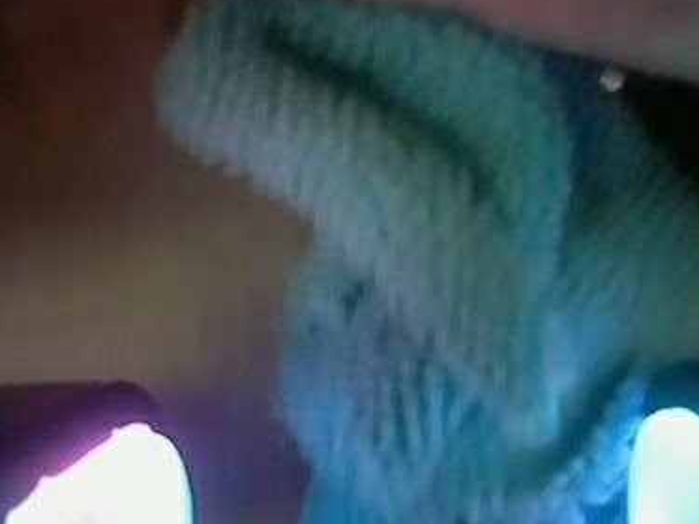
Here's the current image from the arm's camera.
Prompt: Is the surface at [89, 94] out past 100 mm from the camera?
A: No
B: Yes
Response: A: No

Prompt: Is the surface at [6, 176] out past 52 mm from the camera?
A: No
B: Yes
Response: B: Yes

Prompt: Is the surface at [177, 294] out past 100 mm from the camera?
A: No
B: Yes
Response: A: No

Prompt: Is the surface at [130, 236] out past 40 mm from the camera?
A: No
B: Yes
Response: B: Yes

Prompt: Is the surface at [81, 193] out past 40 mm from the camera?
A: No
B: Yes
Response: B: Yes

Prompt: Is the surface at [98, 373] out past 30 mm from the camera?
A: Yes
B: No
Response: A: Yes

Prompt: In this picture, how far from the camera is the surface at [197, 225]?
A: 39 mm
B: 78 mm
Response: B: 78 mm

